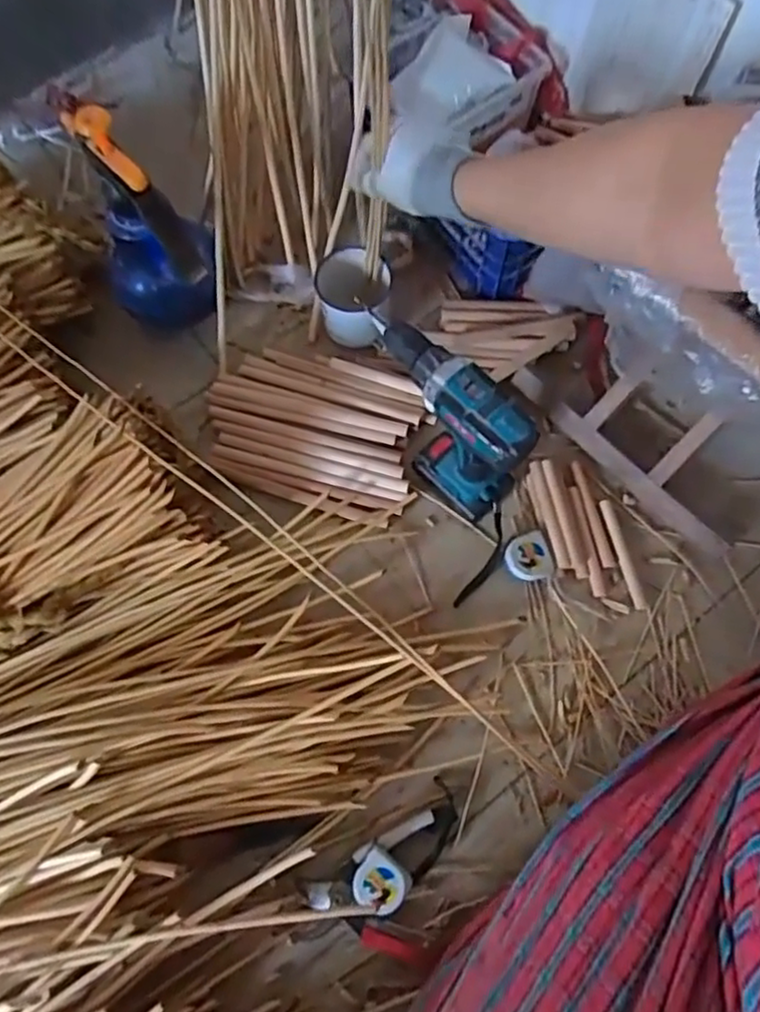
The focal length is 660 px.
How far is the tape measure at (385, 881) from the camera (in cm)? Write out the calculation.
Edge pixels: (386, 850), (357, 905)
True size ~ 6.2 cm
Apparent size = sqrt((386 - 357)**2 + (905 - 850)**2) = 62 px
Depth = focal length * true size / apparent size = 660 * 6.2 / 62 = 66.0 cm
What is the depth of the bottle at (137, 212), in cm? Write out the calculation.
Edge pixels: (108, 104), (185, 327)
True size ~ 26.3 cm
Apparent size = sqrt((185 - 108)**2 + (327 - 104)**2) = 236 px
Depth = focal length * true size / apparent size = 660 * 26.3 / 236 = 73.6 cm
